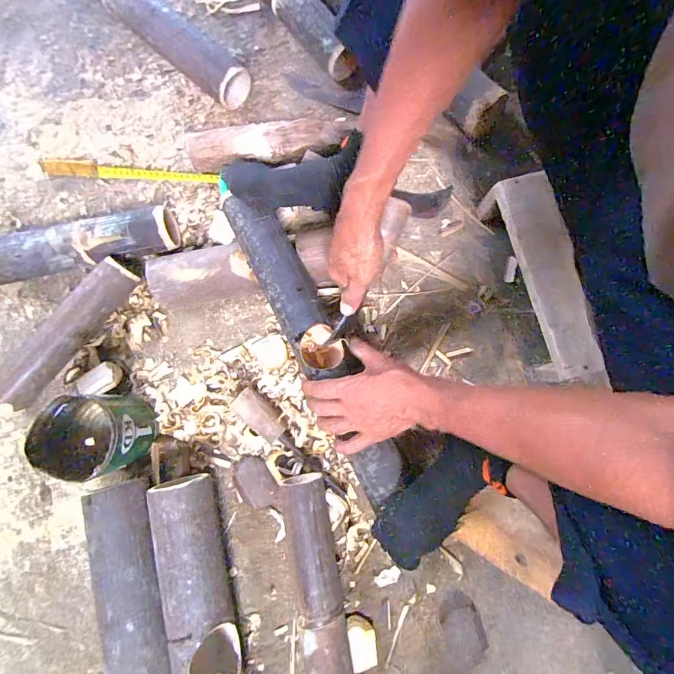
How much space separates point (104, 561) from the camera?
18.24 inches

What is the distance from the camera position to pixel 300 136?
60.0 centimetres

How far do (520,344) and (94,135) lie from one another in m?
0.76

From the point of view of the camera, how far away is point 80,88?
661mm

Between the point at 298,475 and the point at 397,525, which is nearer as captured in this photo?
the point at 397,525

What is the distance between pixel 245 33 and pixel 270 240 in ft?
1.45

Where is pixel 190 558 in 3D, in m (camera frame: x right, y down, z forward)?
(-0.173, 0.262, 0.463)

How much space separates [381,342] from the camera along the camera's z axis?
0.59 metres

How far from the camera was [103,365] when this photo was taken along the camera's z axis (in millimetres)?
564

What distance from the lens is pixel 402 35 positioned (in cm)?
31.0

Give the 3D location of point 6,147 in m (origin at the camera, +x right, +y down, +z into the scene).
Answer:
(-0.537, -0.308, 0.639)

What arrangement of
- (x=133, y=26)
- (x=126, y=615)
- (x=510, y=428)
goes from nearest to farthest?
(x=510, y=428) → (x=126, y=615) → (x=133, y=26)

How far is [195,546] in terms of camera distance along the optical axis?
1.533 feet

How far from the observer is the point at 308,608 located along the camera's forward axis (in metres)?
0.47

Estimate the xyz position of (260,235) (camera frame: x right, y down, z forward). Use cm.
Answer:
(-9.9, -13.3, 50.5)

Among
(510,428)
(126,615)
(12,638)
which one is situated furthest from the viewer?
(12,638)

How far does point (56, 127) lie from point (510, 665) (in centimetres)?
106.8

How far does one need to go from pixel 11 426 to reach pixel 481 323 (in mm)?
700

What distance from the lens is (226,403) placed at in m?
0.56

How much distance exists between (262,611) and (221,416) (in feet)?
0.87

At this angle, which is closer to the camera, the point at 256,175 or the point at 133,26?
the point at 256,175

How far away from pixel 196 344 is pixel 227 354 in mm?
51
